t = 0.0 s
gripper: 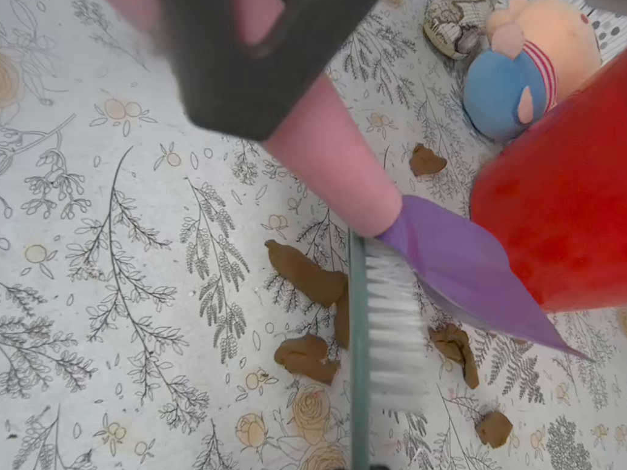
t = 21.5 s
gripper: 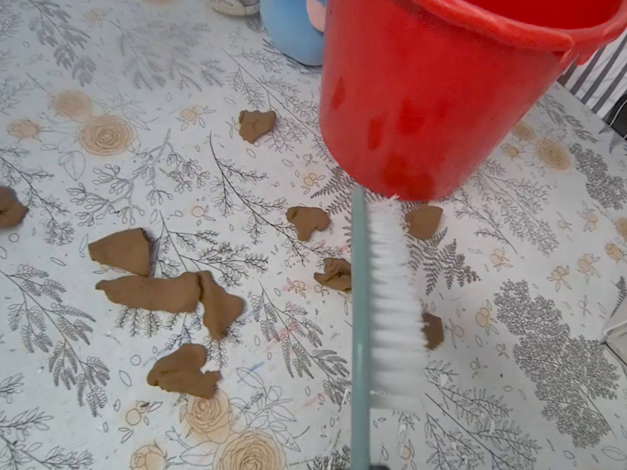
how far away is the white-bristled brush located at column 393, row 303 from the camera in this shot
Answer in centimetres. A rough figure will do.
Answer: 11 centimeters
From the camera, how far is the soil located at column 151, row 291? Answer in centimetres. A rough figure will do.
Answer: 29 centimeters
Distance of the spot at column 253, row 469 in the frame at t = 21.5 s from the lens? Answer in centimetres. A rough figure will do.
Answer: 25 centimeters
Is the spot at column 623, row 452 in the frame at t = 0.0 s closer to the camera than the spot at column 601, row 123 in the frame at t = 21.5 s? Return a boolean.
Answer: true
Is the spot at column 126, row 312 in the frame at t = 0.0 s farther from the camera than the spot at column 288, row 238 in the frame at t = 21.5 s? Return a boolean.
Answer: false
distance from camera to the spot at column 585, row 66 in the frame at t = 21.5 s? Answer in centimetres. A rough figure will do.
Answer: 50 centimeters
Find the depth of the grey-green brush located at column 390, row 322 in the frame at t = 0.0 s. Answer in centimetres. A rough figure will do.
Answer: 11 centimeters
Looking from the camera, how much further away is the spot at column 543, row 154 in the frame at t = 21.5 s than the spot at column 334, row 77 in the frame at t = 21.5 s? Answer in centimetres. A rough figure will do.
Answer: 11 centimeters
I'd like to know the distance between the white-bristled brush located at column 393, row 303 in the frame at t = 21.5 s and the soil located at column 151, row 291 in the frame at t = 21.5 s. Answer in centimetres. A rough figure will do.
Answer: 22 centimeters
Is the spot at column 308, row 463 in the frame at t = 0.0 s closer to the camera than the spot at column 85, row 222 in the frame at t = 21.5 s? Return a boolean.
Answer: true
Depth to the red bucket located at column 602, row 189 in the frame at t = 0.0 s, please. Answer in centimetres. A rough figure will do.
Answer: 25 centimeters
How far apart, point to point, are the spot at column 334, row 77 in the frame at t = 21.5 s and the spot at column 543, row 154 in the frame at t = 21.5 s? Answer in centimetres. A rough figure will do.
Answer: 26 centimeters
